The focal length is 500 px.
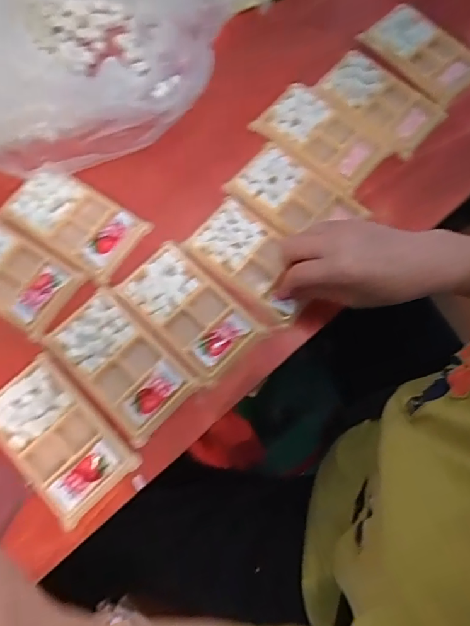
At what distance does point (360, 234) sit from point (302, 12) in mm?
356

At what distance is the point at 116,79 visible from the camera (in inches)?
21.86

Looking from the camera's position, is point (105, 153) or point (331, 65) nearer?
point (105, 153)

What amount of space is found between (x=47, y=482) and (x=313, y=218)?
0.355 meters

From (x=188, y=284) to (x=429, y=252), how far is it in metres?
0.222

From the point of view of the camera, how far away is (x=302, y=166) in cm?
53.8

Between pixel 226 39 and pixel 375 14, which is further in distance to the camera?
pixel 375 14

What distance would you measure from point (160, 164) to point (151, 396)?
0.252 metres

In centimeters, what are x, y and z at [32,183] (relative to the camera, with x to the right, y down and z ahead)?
(-20.9, -13.3, 51.8)

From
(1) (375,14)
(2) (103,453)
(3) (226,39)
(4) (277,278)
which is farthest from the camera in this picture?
(1) (375,14)

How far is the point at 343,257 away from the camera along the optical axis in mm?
424

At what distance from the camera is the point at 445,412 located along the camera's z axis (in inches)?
13.49

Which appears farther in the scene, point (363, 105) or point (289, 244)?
point (363, 105)

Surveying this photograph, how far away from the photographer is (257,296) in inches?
19.34

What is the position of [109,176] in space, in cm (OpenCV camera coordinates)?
(-13.3, -14.5, 53.3)

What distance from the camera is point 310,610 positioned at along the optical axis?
0.464 metres

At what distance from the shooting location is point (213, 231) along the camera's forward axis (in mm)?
508

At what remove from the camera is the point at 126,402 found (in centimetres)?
45.6

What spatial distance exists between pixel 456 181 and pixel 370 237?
19.1 centimetres

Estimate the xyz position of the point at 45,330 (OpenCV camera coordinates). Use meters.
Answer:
(-0.181, 0.017, 0.481)

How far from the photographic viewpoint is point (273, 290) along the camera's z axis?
19.35 inches

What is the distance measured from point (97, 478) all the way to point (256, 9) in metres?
0.572

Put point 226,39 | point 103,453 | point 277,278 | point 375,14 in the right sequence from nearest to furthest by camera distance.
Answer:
point 103,453
point 277,278
point 226,39
point 375,14
